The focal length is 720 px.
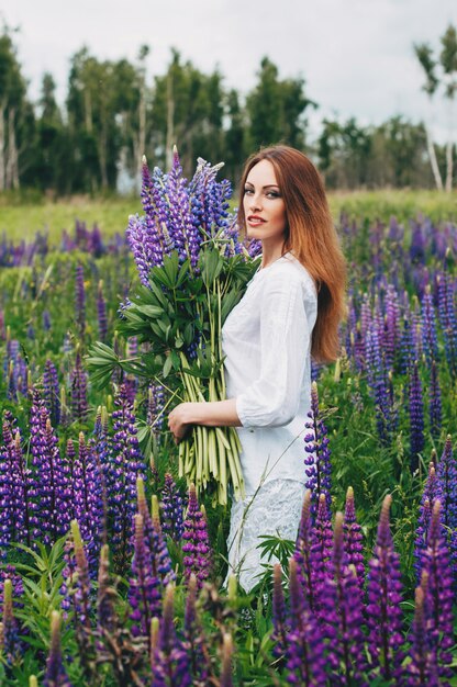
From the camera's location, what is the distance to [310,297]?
9.73 ft

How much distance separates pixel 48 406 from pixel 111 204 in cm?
2064

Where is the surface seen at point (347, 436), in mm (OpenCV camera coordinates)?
(724, 564, 4375)

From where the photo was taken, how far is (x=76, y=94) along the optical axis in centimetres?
5144

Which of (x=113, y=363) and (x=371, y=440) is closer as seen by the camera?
(x=113, y=363)

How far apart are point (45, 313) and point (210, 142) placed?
5094cm

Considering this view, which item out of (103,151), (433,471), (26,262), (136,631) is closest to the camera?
(136,631)

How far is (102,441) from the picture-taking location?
3.04 metres

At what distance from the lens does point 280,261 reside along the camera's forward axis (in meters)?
3.02

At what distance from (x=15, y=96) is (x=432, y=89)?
25128 millimetres

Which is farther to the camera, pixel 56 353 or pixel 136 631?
pixel 56 353

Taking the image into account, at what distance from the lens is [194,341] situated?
10.3 ft

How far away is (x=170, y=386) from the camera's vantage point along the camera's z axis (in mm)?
3398

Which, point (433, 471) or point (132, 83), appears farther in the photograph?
point (132, 83)

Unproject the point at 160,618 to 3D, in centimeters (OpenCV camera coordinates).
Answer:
(-20, 82, 214)

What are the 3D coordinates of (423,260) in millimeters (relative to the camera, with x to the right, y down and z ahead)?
(2419, -1029, 8930)

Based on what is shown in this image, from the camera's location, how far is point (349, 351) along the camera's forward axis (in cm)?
538

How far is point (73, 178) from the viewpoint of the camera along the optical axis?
51406mm

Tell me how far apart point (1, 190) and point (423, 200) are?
22779 mm

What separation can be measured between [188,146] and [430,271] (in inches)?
1996

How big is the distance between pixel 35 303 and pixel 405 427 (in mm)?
4361

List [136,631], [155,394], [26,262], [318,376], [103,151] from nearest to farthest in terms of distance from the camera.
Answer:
[136,631] → [155,394] → [318,376] → [26,262] → [103,151]

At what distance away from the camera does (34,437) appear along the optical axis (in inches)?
122
